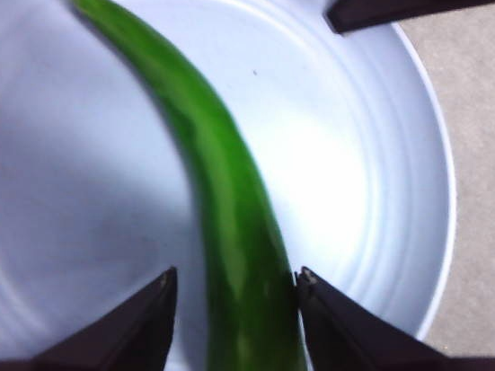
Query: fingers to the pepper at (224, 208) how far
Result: 65 mm
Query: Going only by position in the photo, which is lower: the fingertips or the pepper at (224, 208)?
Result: The fingertips
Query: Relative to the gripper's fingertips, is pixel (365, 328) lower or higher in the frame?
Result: Lower
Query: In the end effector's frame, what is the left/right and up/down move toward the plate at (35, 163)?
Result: 98 mm to the left and 19 mm up
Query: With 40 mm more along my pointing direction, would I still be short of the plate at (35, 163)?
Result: Yep
